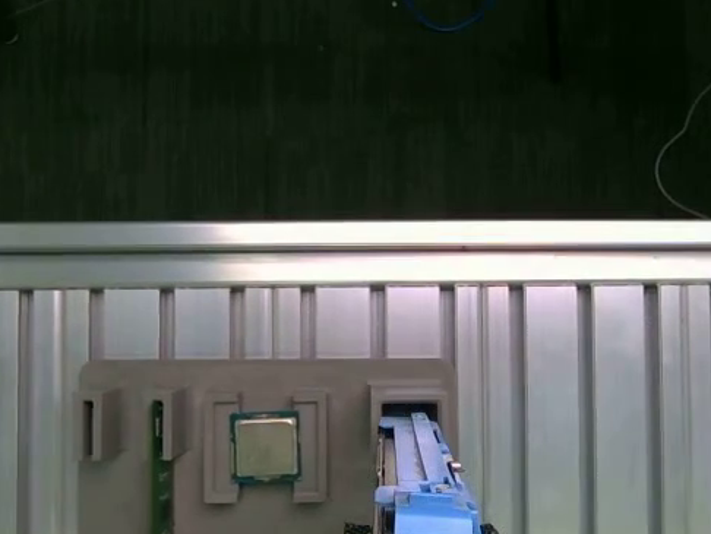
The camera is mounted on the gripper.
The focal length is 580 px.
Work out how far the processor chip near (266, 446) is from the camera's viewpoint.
30.1 cm

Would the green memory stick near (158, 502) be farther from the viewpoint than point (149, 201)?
no

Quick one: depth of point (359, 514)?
30.8 cm

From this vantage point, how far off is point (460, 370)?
32.4 cm

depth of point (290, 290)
33.0 cm

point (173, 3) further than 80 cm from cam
yes

